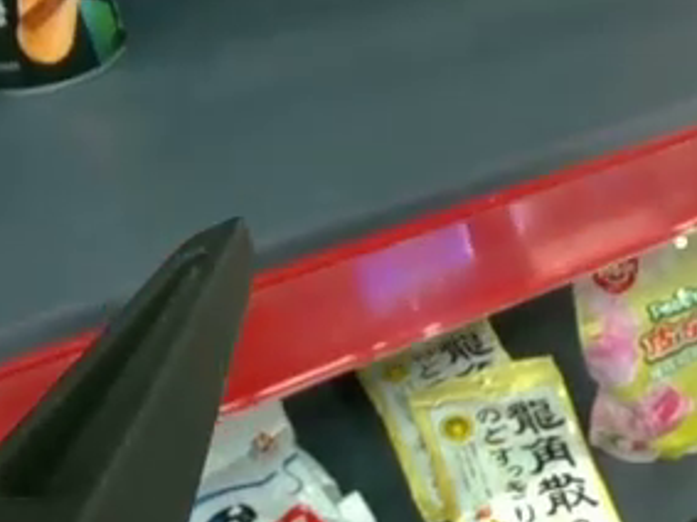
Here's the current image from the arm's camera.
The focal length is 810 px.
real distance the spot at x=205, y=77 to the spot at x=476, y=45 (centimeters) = 11.3
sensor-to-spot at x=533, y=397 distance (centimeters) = 67.5
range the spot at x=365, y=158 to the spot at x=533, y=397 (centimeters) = 44.1
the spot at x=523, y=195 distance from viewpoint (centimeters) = 27.4
